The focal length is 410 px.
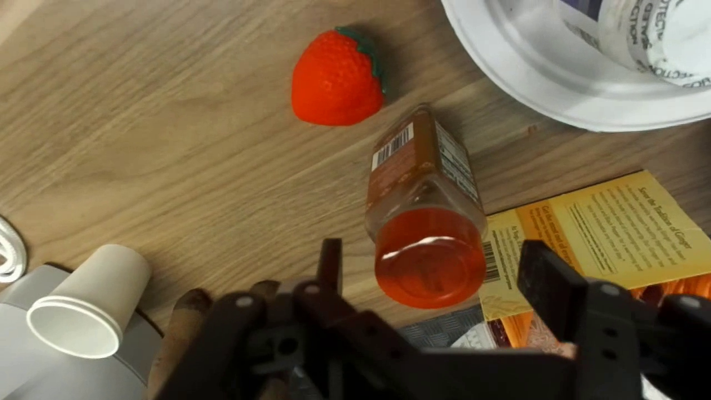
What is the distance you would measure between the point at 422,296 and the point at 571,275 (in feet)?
0.191

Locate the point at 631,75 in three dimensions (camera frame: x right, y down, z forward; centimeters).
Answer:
(13.5, -6.3, 20.1)

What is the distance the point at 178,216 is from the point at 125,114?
0.081 meters

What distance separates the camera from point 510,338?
235mm

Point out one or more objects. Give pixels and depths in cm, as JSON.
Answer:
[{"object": "red-capped spice bottle", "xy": [424, 183], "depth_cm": 17.0}, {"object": "red-orange strawberry-shaped toy", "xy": [336, 80], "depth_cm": 18.6}]

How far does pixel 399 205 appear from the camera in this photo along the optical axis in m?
0.170

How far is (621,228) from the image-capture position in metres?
0.217

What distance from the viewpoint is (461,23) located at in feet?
0.606

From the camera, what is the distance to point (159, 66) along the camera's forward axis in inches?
9.10

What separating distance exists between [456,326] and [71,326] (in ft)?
0.952

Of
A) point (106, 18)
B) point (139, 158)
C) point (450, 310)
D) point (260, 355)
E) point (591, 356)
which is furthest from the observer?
point (450, 310)

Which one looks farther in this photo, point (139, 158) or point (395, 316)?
point (395, 316)

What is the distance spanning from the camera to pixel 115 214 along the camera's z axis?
0.303m

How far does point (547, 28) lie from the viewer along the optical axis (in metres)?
0.195

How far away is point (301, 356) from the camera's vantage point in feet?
0.384

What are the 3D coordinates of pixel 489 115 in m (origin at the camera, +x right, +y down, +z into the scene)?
(0.075, -0.049, 0.231)

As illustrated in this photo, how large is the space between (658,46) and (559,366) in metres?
0.102

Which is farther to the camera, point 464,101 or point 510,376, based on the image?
point 464,101
